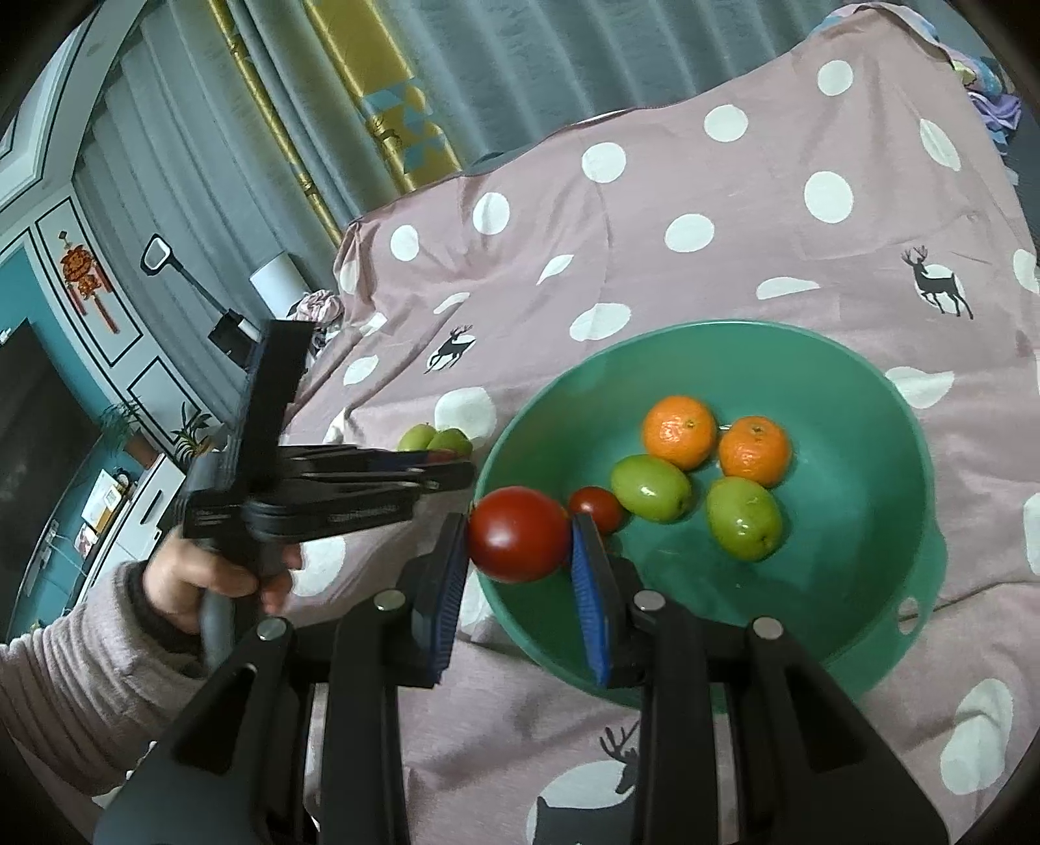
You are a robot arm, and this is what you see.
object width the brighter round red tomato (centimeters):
2.9
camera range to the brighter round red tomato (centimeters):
10.1
